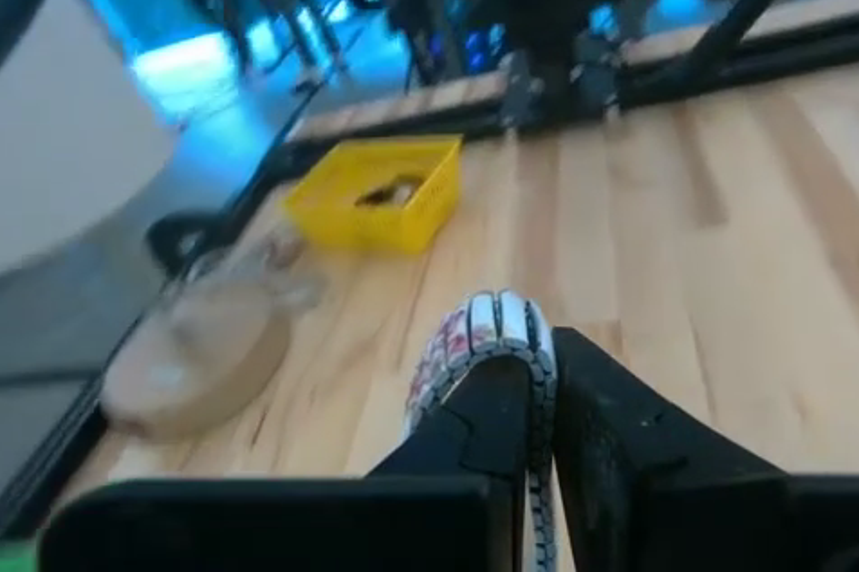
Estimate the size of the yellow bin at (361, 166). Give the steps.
Physical size ≈ 16.4 cm
Edge pixels: (289, 194), (459, 194)
Apparent size = 459 − 289 = 170 px
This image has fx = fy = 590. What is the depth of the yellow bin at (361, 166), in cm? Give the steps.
Distance from the camera = focal length × physical size ÷ apparent size = 590 × 16.4 ÷ 170 = 56.9 cm
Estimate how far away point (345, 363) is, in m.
0.439
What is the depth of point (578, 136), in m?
0.604
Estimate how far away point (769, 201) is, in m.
0.443
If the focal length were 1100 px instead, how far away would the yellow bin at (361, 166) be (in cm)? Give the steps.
Distance from the camera = focal length × physical size ÷ apparent size = 1100 × 16.4 ÷ 170 = 106.1 cm
